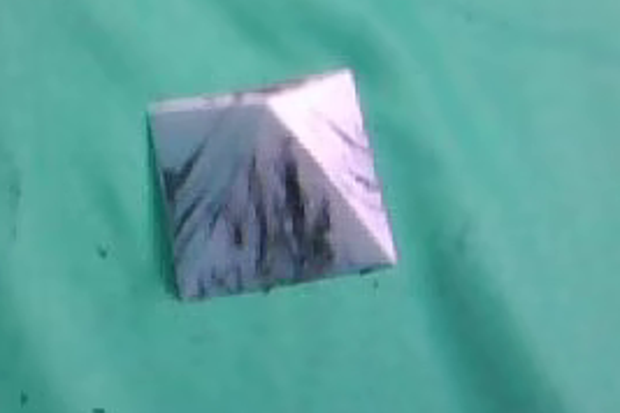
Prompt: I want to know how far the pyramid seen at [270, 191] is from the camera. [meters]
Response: The depth is 0.320 meters.

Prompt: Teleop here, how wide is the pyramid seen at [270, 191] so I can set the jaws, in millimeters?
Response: I'd put it at 61 millimeters.

